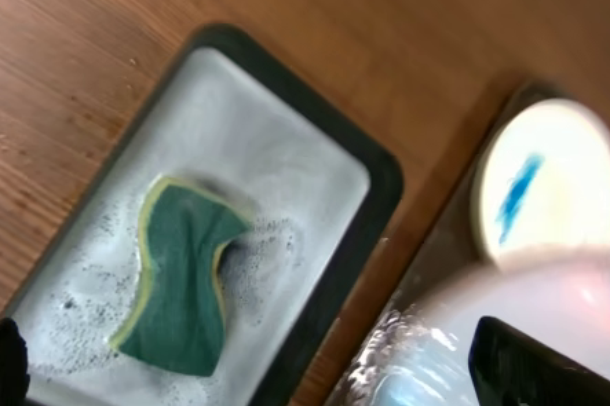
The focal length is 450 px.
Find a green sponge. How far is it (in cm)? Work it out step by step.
Location: (170, 335)
Edge pixels: (161, 367), (202, 190)
Size in pixels = √((202 - 161)² + (367 - 190)²) = 182 px
Actual size ≈ 11.3 cm
Distance from the camera = focal length × actual size / size in pixels = 450 × 11.3 / 182 = 27.9 cm
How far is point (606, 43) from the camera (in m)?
0.455
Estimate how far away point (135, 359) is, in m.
0.297
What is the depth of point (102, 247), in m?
0.290
